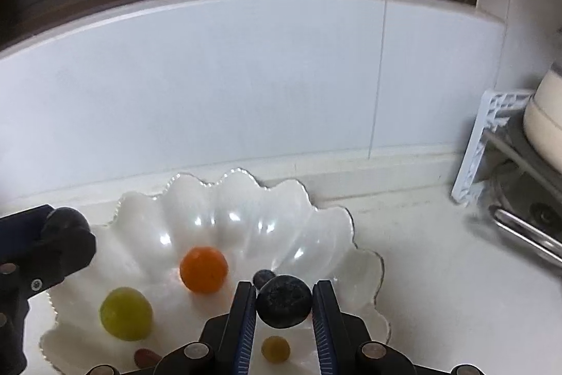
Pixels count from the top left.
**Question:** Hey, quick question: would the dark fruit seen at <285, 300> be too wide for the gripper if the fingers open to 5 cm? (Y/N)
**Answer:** N

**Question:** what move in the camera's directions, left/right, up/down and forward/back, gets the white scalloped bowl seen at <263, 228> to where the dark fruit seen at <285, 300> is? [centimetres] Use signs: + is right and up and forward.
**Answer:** [+2.1, -1.2, -20.7]

